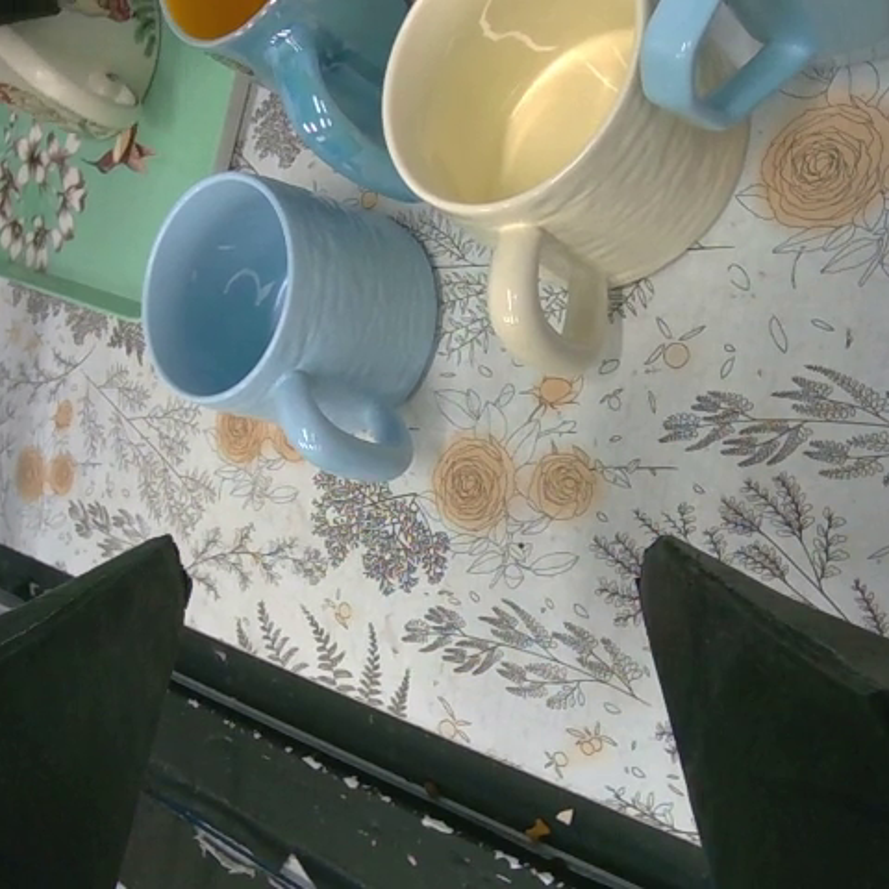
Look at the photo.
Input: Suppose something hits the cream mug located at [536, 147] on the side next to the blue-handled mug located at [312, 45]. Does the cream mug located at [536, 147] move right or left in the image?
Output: right
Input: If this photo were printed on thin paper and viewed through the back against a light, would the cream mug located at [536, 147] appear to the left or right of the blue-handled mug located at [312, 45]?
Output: left
